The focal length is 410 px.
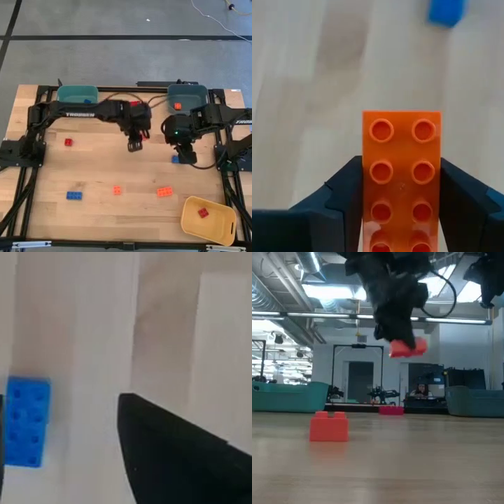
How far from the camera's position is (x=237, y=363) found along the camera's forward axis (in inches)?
13.88

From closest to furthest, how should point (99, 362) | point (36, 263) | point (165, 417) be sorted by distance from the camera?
point (165, 417)
point (36, 263)
point (99, 362)

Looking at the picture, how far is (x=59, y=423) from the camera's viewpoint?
1.055 feet

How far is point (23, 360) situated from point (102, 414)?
0.077 metres

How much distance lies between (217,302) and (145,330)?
2.37 inches

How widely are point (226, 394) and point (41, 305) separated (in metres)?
0.165

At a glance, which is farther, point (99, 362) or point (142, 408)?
point (99, 362)

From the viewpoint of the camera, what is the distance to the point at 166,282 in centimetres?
32.4

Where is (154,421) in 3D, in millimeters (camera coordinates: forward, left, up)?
(93, -5, -9)

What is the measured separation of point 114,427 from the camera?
335 mm

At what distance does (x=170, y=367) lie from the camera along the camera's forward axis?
338 millimetres

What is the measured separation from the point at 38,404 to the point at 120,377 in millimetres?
71

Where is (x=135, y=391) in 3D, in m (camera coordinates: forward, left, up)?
(0.334, -0.006, -0.010)

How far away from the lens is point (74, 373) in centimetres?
31.7

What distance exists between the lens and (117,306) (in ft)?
1.040

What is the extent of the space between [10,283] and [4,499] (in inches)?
6.81

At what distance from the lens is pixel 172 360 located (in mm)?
337

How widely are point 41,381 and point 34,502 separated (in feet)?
0.335

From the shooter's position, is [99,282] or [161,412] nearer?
[161,412]

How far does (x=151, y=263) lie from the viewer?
0.318m

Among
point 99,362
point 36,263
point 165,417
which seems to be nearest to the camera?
point 165,417

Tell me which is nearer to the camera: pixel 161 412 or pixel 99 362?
pixel 161 412

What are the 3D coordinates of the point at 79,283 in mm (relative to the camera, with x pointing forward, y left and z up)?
(306, 35, 72)
